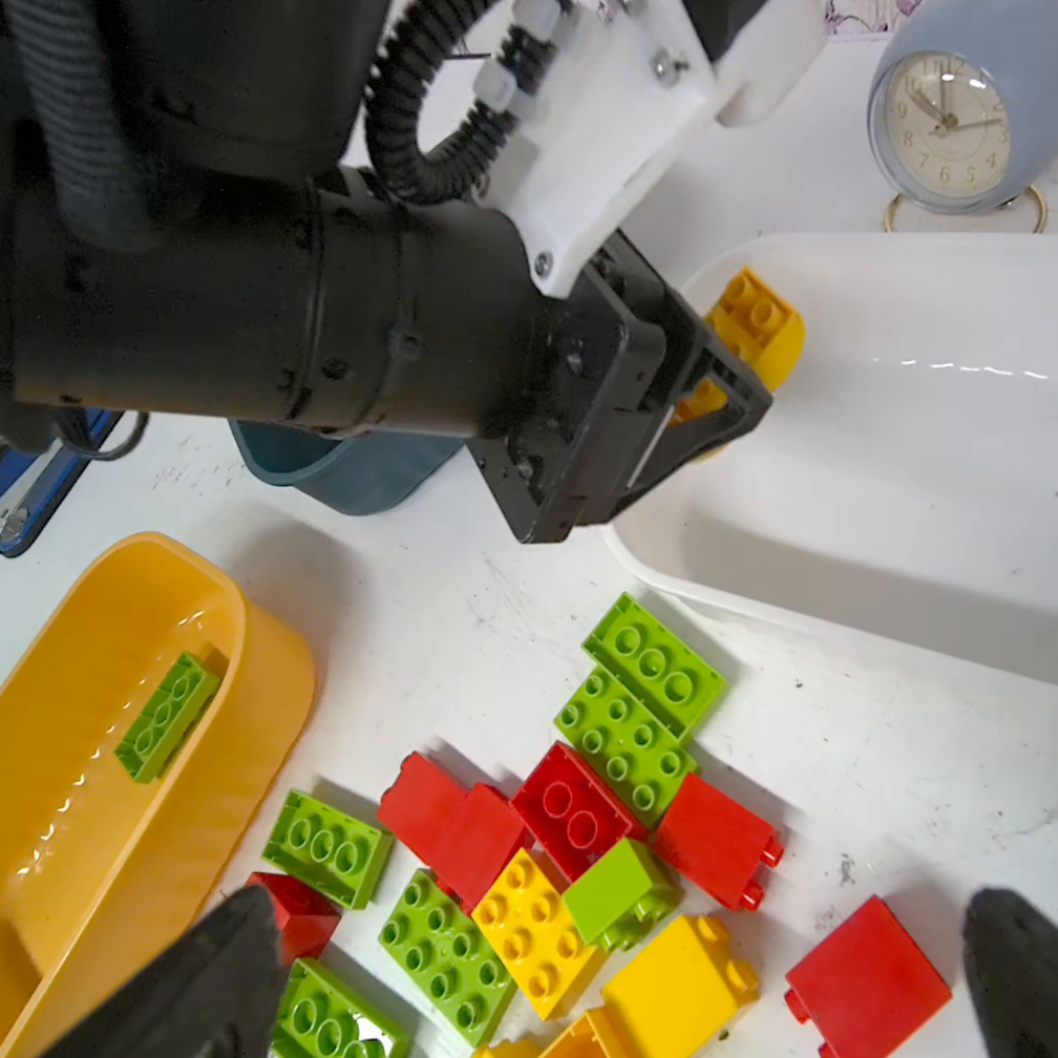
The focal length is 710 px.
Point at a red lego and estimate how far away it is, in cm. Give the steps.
Position in the image: (870, 987)
Opposite edges: (819, 1031), (915, 945)
Apparent size = sqrt((915 - 819)**2 + (1031 - 945)**2) = 129 px
Real size ~ 3.8 cm
Depth = focal length * real size / apparent size = 710 * 3.8 / 129 = 20.9 cm
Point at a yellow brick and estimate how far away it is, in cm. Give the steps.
Position in the image: (681, 987)
Opposite edges: (626, 1041), (729, 945)
Apparent size = sqrt((729 - 626)**2 + (1041 - 945)**2) = 141 px
Real size ~ 4.4 cm
Depth = focal length * real size / apparent size = 710 * 4.4 / 141 = 22.2 cm
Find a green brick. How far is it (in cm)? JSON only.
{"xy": [324, 847], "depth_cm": 33.6}
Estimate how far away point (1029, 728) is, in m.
0.255
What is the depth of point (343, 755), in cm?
36.3
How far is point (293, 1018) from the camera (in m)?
0.303
